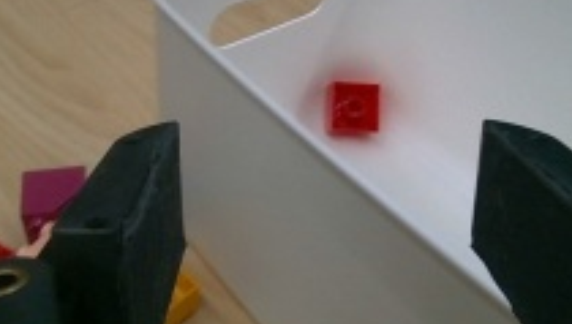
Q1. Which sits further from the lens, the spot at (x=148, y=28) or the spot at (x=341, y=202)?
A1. the spot at (x=148, y=28)

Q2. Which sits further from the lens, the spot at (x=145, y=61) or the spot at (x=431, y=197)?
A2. the spot at (x=145, y=61)

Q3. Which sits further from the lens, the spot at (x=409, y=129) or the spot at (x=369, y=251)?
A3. the spot at (x=409, y=129)

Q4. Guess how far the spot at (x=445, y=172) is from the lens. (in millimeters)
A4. 377 millimeters

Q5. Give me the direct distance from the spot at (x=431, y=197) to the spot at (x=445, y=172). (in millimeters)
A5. 22 millimeters

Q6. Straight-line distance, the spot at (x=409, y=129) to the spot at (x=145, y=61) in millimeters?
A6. 194 millimeters

